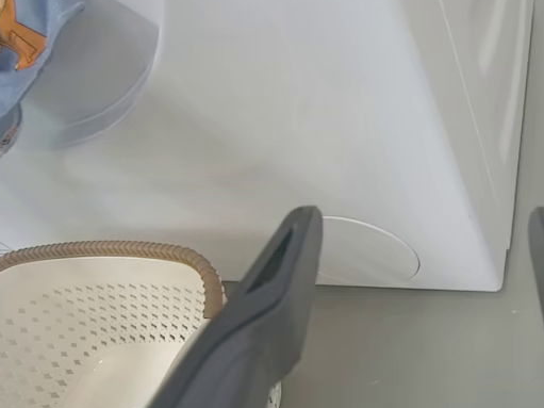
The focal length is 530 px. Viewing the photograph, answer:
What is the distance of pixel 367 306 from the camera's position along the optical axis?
0.458 metres

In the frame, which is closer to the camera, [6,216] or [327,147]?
[327,147]

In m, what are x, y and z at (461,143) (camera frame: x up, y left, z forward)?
(0.032, -0.103, 0.278)

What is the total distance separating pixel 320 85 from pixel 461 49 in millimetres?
92

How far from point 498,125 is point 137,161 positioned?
0.844 feet

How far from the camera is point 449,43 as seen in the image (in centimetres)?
26.0

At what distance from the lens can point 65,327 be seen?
21.68 inches

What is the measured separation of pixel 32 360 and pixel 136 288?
132 mm

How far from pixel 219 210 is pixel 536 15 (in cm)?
43.8

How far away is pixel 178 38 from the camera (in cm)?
26.3

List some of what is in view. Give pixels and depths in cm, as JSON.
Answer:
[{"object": "washing machine", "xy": [324, 20], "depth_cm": 21.6}]

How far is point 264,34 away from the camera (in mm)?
237

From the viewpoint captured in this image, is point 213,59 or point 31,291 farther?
point 31,291

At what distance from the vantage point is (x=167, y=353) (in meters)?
0.544

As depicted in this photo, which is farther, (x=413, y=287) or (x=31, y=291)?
(x=31, y=291)

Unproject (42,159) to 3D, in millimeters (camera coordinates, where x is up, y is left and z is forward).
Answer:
(34, 161, 426)

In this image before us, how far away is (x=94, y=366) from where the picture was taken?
0.572 meters

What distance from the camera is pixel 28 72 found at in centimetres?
29.1
